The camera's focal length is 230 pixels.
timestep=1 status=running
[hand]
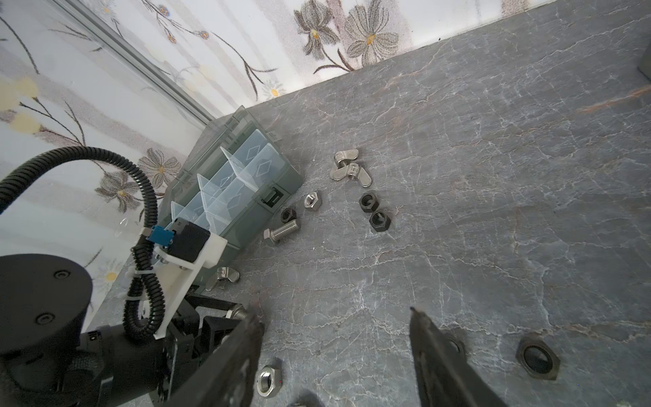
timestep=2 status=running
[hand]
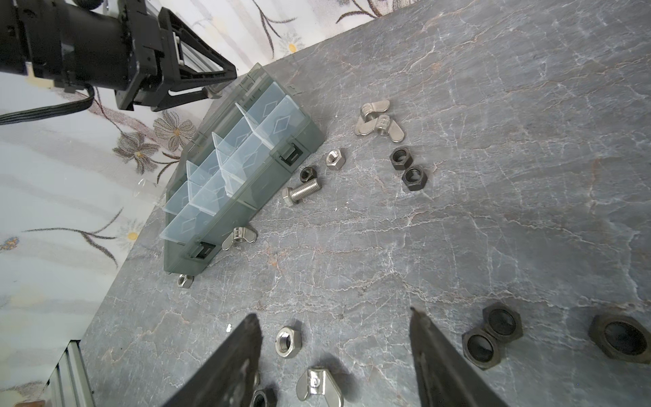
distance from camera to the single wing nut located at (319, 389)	7.5 in
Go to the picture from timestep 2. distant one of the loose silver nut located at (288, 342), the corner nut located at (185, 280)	The corner nut
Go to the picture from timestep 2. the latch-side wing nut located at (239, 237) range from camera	13.1 in
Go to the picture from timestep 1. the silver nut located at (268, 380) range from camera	9.7 in
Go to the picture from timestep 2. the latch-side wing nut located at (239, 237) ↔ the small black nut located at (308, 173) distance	5.2 in
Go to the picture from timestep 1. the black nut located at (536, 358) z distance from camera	6.1 in
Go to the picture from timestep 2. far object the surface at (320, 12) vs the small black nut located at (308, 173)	The surface at (320, 12)
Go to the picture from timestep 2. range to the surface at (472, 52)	10.4 in
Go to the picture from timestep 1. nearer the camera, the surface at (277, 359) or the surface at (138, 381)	The surface at (138, 381)
